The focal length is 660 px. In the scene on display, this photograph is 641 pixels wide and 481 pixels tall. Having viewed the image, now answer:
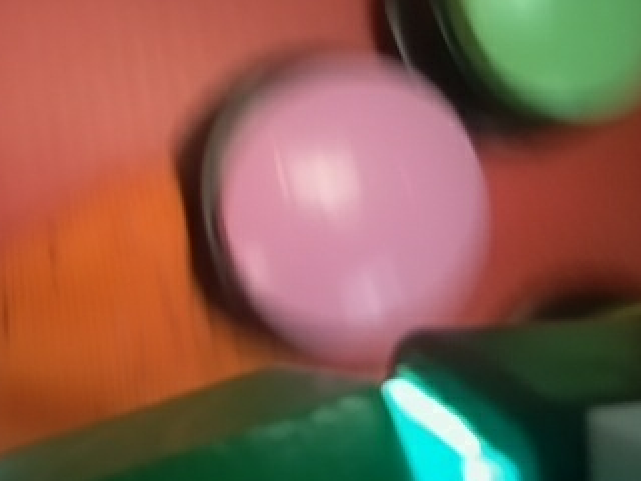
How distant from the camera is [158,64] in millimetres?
184

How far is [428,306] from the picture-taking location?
0.591ft

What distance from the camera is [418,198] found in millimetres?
175

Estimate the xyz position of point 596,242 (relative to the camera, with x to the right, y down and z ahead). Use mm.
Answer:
(92, 1, 239)

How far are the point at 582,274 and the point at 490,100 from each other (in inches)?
3.05

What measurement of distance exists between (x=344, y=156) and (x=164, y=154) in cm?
5.3

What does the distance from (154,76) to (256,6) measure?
0.04 meters

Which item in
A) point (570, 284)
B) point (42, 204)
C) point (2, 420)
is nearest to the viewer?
point (2, 420)

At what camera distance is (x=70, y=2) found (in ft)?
0.57

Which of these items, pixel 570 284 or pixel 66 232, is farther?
pixel 570 284

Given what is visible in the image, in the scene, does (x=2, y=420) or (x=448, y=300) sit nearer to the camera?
(x=2, y=420)

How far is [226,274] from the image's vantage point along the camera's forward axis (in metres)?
0.16

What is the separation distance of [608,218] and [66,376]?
184 millimetres

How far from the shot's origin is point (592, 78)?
0.629ft

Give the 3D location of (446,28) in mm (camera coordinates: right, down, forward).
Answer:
(34, -57, 184)

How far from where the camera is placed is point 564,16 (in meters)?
0.19

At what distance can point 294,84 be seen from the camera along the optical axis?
0.539 ft

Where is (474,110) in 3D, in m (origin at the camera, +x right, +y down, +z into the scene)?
(0.044, -0.037, 0.198)

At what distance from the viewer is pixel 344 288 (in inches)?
6.68

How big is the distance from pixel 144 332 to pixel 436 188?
82 millimetres

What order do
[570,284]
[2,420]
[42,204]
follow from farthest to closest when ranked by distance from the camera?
[570,284] → [42,204] → [2,420]
